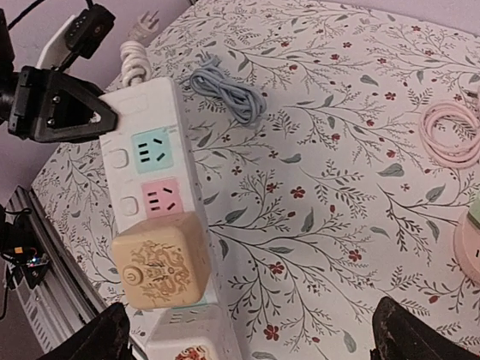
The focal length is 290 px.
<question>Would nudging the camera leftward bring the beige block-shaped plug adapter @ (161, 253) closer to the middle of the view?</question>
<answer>yes</answer>
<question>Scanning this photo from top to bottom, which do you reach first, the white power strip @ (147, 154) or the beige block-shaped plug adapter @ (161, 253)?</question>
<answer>the white power strip</answer>
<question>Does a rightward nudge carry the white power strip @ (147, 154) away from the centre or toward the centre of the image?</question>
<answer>toward the centre</answer>
